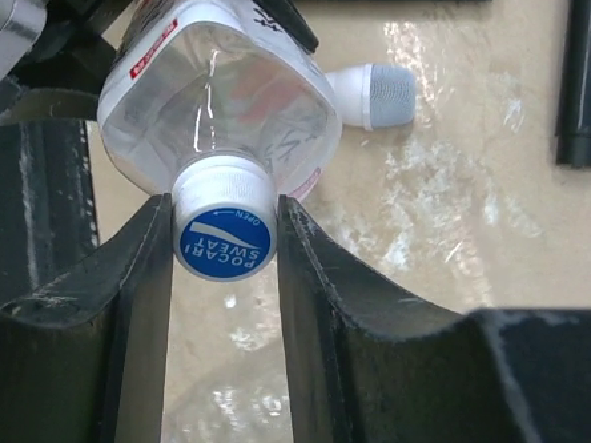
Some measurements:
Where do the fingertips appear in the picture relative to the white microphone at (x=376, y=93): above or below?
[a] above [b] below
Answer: [b] below
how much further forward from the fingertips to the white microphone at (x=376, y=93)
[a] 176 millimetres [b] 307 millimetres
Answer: [a] 176 millimetres
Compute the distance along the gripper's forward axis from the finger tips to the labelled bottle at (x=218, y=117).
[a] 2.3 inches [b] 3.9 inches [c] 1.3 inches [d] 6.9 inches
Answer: [c] 1.3 inches
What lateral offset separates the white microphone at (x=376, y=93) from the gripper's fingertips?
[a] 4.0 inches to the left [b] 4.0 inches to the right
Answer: [b] 4.0 inches to the right
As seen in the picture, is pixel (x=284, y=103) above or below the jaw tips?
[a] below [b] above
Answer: [b] above
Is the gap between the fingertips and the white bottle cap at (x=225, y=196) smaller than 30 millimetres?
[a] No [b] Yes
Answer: [b] Yes
